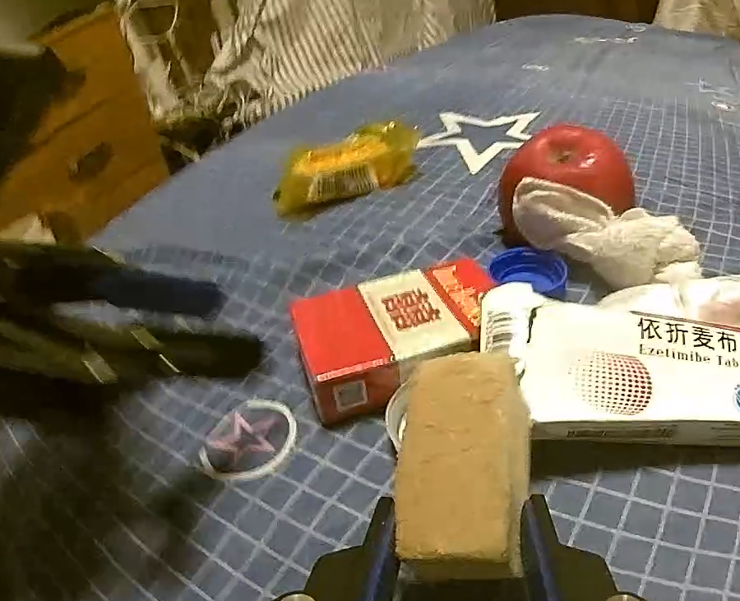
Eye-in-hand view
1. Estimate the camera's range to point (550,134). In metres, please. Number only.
0.263
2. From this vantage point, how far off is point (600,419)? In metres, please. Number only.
0.151
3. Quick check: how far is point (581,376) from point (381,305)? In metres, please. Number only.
0.088
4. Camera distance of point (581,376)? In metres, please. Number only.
0.164
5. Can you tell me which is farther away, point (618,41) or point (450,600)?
point (618,41)
